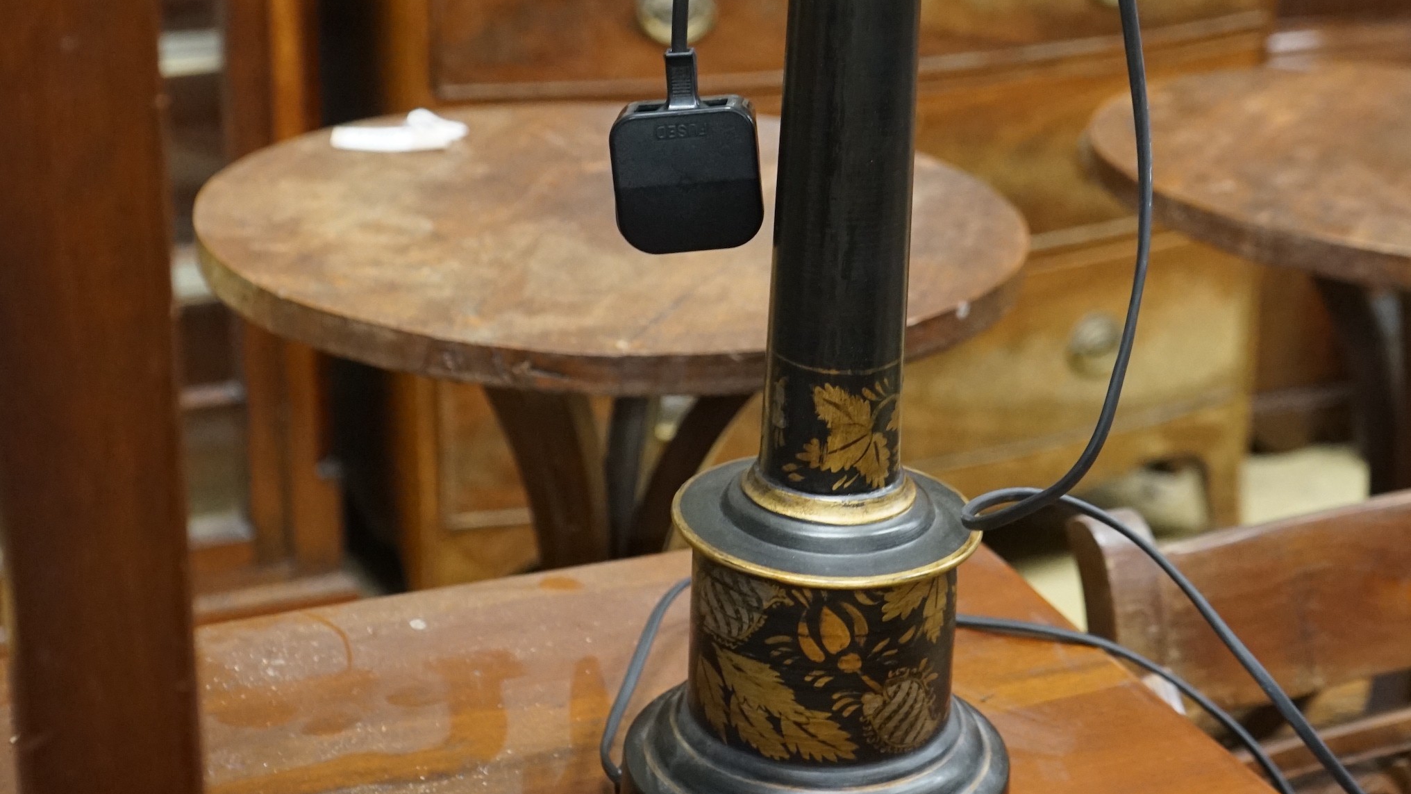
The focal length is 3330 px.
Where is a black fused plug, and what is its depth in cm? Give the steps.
Pixel: (686, 169)
Edge pixels: (684, 50), (689, 252)
Size in the image = sqrt((689 - 684)^2 + (252 - 50)^2) = 202 px
Actual size ≈ 6.3 cm
Depth = focal length * actual size / size in the image = 3330 * 6.3 / 202 = 103.9 cm
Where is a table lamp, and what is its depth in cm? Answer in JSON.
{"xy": [826, 504], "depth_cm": 104.1}
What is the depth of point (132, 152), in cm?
76.8
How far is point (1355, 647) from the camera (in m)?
1.276
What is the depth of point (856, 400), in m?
1.041
